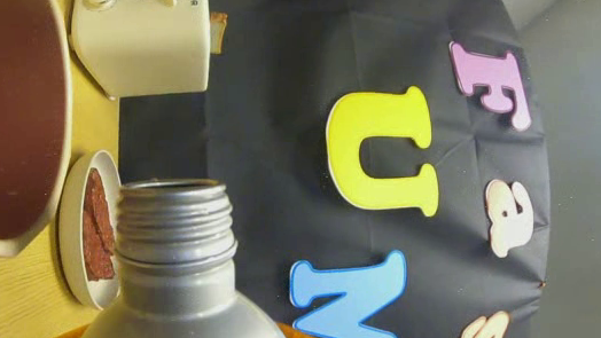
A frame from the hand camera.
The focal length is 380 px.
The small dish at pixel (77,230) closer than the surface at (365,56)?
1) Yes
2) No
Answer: 1
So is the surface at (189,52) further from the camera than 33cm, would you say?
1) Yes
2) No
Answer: 1
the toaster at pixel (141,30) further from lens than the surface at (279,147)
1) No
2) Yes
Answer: 1
